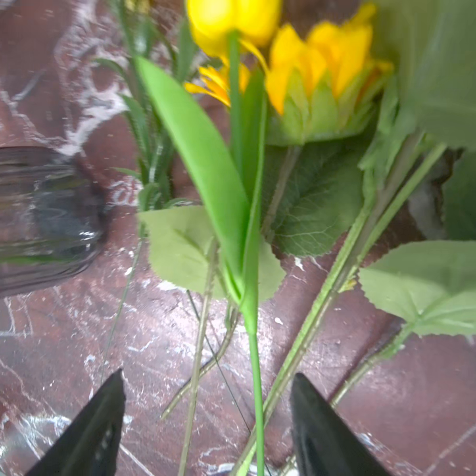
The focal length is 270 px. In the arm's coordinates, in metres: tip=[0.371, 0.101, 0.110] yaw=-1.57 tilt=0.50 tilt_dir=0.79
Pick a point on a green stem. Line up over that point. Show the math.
Green stem: at (210, 278)
Spot straight below the gripper: (257, 296)
Offset right in the picture: about -0.023 m
Offset up in the picture: about 0.018 m
Picture right, in the arm's axes = (cos(yaw), sin(yaw)) = (cos(-1.57), sin(-1.57)) = (0.001, -1.000)
Picture up, in the arm's axes = (-sin(yaw), cos(yaw)) = (1.000, 0.001)
Move = offset right * picture right + offset up * picture up = -0.023 * (0.001, -1.000) + 0.018 * (1.000, 0.001) = (0.018, 0.023) m
New position = tip + move = (0.371, 0.101) + (0.018, 0.023) = (0.389, 0.124) m
Length of the move = sqrt(0.018^2 + 0.023^2) = 0.029 m
Lined up before moving (within 0.02 m)? 0.029 >= 0.02, so no
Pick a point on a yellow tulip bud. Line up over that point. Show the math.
Yellow tulip bud: at (217, 17)
Spot straight below the gripper: (257, 296)
Offset right in the picture: about -0.002 m
Offset up in the picture: about 0.121 m
Picture right, in the arm's axes = (cos(yaw), sin(yaw)) = (cos(-1.57), sin(-1.57)) = (0.001, -1.000)
Picture up, in the arm's axes = (-sin(yaw), cos(yaw)) = (1.000, 0.001)
Move = offset right * picture right + offset up * picture up = -0.002 * (0.001, -1.000) + 0.121 * (1.000, 0.001) = (0.121, 0.002) m
New position = tip + move = (0.371, 0.101) + (0.121, 0.002) = (0.492, 0.103) m
Length of the move = sqrt(0.121^2 + 0.002^2) = 0.121 m
Lined up before moving (within 0.02 m)? 0.121 >= 0.02, so no
